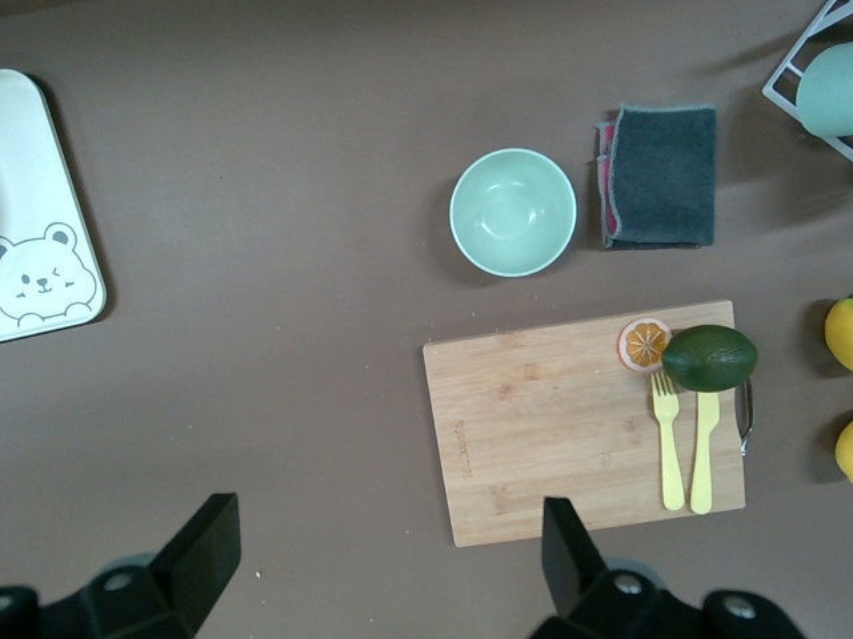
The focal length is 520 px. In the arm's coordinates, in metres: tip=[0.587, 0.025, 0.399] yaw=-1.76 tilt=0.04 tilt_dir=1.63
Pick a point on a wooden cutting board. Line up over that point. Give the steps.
Wooden cutting board: at (540, 413)
Going straight down, the gripper lands at: (430, 330)
Gap right in the picture ~ 0.118 m
Gap up in the picture ~ -0.090 m
Picture right, in the arm's axes = (cos(yaw), sin(yaw)) = (cos(-1.76), sin(-1.76)) = (-0.188, -0.982)
Picture up, in the arm's axes = (-sin(yaw), cos(yaw)) = (0.982, -0.188)
Move = gap right * picture right + gap up * picture up = 0.118 * (-0.188, -0.982) + (-0.090) * (0.982, -0.188) = (-0.111, -0.099) m
Target = tip + move = (0.587, 0.025) + (-0.111, -0.099) = (0.476, -0.074) m
Distance to move = sqrt((-0.111)**2 + (-0.099)**2) = 0.149 m
Lined up before the move (within 0.02 m)? 0.149 >= 0.02, so no
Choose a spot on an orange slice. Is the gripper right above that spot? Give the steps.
Orange slice: at (644, 340)
Going straight down, the gripper lands at: (430, 330)
Gap right in the picture ~ 0.225 m
Gap up in the picture ~ -0.009 m
Picture right, in the arm's axes = (cos(yaw), sin(yaw)) = (cos(-1.76), sin(-1.76)) = (-0.188, -0.982)
Picture up, in the arm's axes = (-sin(yaw), cos(yaw)) = (0.982, -0.188)
Move = gap right * picture right + gap up * picture up = 0.225 * (-0.188, -0.982) + (-0.009) * (0.982, -0.188) = (-0.051, -0.219) m
Target = tip + move = (0.587, 0.025) + (-0.051, -0.219) = (0.536, -0.194) m
Distance to move = sqrt((-0.051)**2 + (-0.219)**2) = 0.225 m
Lined up (within 0.02 m)? 0.225 >= 0.02, so no
